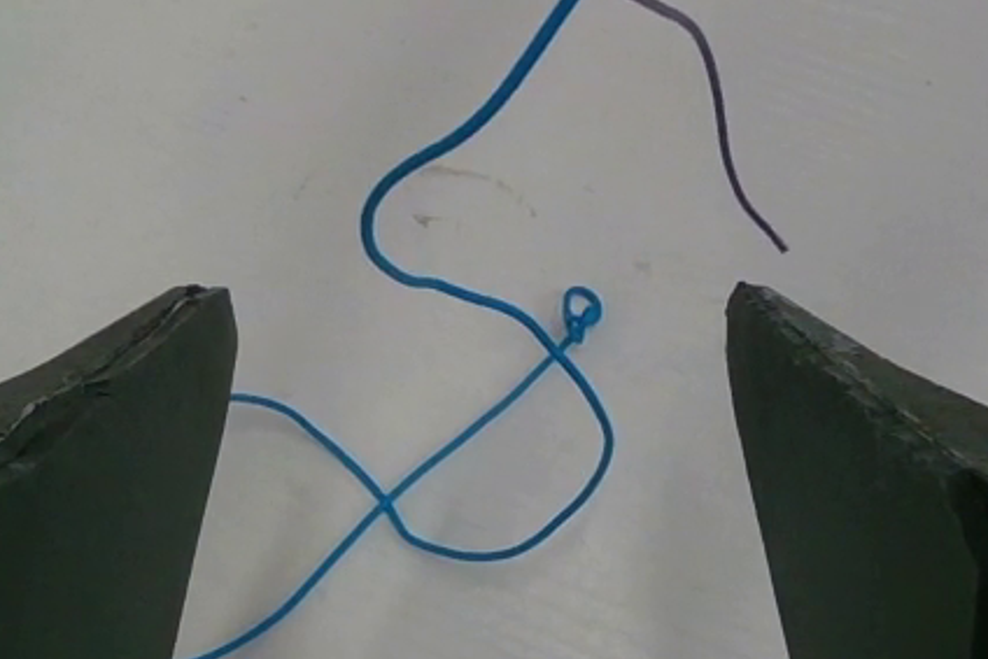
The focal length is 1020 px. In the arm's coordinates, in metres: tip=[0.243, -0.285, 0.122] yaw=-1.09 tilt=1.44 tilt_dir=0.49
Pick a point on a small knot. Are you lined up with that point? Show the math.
Small knot: pixel (579, 299)
Where the gripper would land if lowered vertically: (508, 505)
Error right in the image ~ 0.018 m
Error up in the image ~ 0.052 m
Image right, in the arm's axes = (cos(yaw), sin(yaw)) = (cos(-1.09), sin(-1.09)) = (0.462, -0.887)
Image up, in the arm's axes = (-sin(yaw), cos(yaw)) = (0.887, 0.462)
Move = error right * image right + error up * image up = 0.018 * (0.462, -0.887) + 0.052 * (0.887, 0.462) = (0.054, 0.008) m
New position = tip + move = (0.243, -0.285) + (0.054, 0.008) = (0.297, -0.277) m
Distance to move = sqrt(0.054**2 + 0.008**2) = 0.055 m
Lined up (within 0.02 m)? 0.055 >= 0.02, so no
